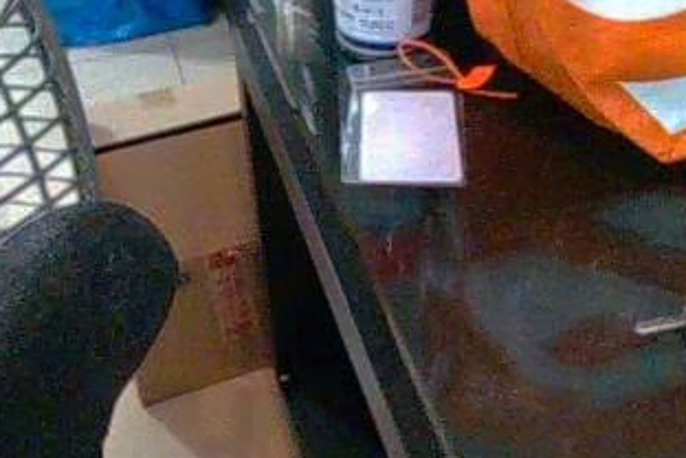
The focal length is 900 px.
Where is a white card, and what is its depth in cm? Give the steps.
Pixel: (412, 146)
Opposite edges: (361, 137), (458, 137)
Size in the image = 458 - 361 = 97 px
True size ≈ 5.0 cm
Depth = focal length × true size / size in the image = 900 × 5.0 / 97 = 46.4 cm
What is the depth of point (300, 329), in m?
0.92
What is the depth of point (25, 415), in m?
0.07
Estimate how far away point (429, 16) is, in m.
0.53
